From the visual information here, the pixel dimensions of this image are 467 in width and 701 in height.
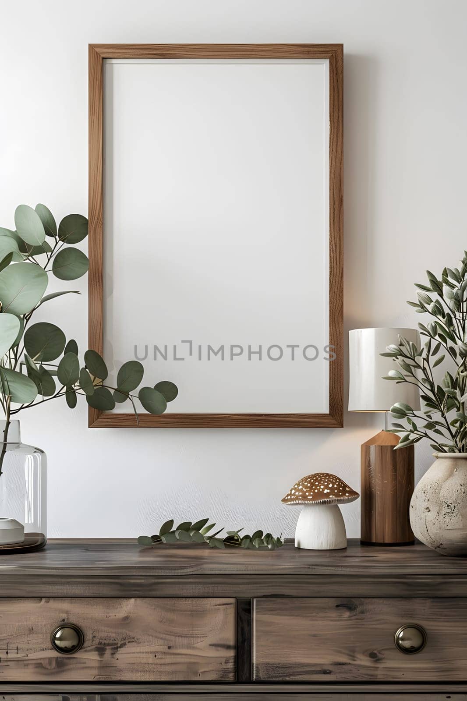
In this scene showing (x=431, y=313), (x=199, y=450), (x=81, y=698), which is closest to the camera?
(x=81, y=698)

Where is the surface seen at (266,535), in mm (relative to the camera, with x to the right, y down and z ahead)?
(71, 405, 1299)

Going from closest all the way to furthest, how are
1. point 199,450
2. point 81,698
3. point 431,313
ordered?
1. point 81,698
2. point 431,313
3. point 199,450

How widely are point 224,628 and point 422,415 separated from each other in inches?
29.5

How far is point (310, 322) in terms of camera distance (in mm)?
1526

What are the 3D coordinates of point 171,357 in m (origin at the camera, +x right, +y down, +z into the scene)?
(-0.16, 0.02, 1.53)

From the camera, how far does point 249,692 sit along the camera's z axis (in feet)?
3.54

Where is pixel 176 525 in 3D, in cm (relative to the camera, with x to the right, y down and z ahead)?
(-15, 45, 151)

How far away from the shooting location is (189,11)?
1570mm

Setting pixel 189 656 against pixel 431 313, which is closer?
pixel 189 656

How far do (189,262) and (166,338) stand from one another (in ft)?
0.67

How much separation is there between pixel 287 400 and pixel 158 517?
0.44 meters

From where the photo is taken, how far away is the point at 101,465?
1533 millimetres

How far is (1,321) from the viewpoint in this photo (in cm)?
110

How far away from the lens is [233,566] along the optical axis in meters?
1.10

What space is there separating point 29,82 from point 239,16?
583 mm

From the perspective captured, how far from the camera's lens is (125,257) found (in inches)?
60.9

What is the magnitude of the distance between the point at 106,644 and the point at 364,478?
0.65 metres

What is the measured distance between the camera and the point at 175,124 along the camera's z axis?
1.54 m

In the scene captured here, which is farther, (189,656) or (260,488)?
(260,488)

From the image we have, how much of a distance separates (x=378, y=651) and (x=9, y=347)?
34.4 inches

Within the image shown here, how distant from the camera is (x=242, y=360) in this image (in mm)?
1523

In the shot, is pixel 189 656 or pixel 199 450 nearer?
pixel 189 656
